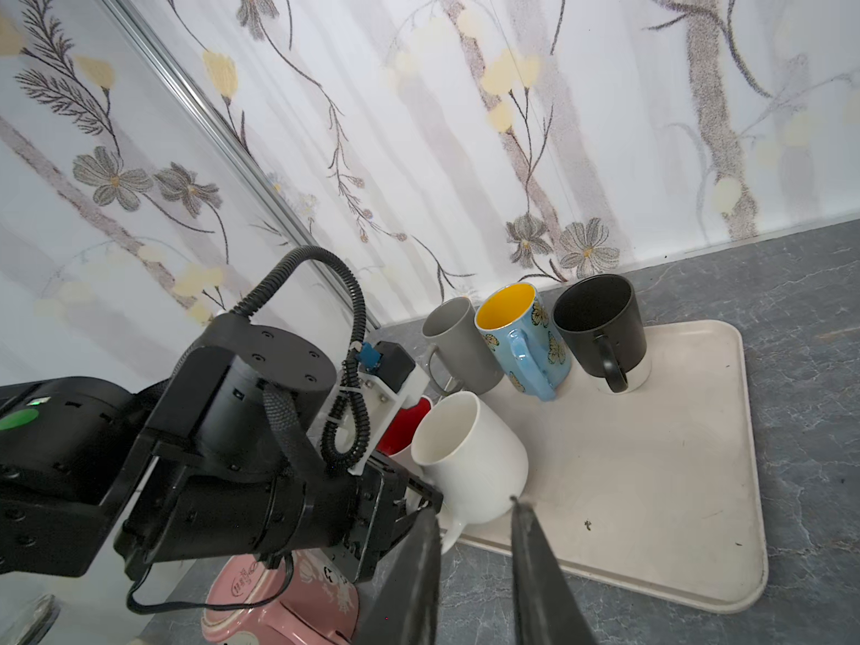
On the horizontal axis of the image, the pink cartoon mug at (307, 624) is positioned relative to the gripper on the left.
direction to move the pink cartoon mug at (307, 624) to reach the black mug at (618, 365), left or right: right
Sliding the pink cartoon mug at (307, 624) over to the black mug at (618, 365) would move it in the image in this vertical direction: up.
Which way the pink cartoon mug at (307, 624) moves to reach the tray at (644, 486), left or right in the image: right.
